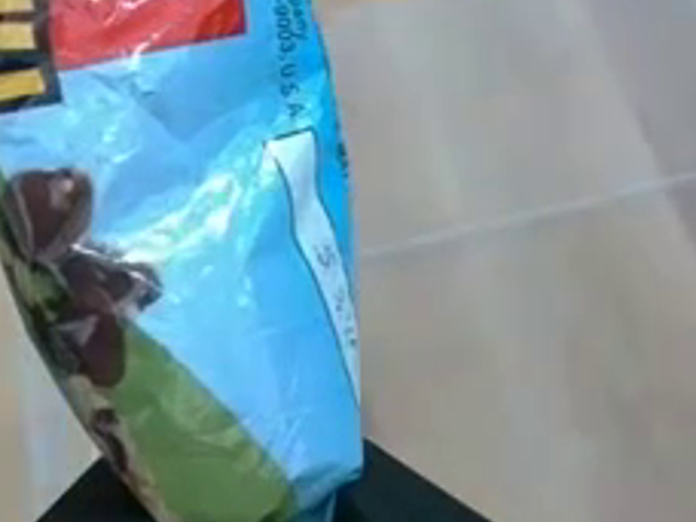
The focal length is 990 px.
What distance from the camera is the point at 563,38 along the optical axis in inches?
10.82

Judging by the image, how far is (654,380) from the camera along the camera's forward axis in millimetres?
234

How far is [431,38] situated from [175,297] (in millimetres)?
211

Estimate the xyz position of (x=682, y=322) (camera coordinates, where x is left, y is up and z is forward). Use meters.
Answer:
(-0.073, -0.014, 0.240)

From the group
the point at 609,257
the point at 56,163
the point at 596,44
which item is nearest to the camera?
the point at 56,163

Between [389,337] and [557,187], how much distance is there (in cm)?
5.6

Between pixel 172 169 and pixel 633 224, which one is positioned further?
pixel 633 224

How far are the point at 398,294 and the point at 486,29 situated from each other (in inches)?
3.15

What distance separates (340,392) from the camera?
86 millimetres

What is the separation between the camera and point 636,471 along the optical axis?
0.742 feet

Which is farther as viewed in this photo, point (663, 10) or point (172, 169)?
point (663, 10)

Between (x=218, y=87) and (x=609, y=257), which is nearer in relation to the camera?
(x=218, y=87)

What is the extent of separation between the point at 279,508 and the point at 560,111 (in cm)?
20.1

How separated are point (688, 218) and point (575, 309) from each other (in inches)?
1.38

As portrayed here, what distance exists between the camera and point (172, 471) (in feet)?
0.26

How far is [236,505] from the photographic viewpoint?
0.263ft

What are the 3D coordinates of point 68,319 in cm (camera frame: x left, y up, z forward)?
(2.3, -0.5, 7.8)

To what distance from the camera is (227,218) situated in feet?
0.27

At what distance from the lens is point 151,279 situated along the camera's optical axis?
79 mm

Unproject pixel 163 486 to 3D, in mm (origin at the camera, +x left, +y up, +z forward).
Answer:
(15, -18, 79)

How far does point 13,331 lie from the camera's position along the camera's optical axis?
245mm

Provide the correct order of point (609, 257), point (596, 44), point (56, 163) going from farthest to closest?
point (596, 44) → point (609, 257) → point (56, 163)
